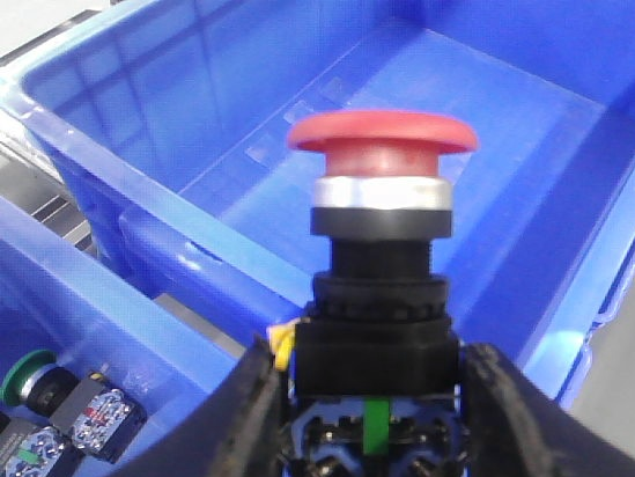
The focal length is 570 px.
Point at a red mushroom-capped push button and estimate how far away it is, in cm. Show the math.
Position in the image: (366, 144)
Edges: (288, 143), (477, 143)
Size in pixels = 477 - 288 = 189 px
Physical size ≈ 3.7 cm
Depth = focal length × physical size / size in pixels = 570 × 3.7 / 189 = 11.2 cm
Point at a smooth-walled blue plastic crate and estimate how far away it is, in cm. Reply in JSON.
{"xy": [163, 104], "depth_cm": 39.4}
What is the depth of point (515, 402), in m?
0.086
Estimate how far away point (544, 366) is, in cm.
22.6
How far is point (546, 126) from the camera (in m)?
0.537
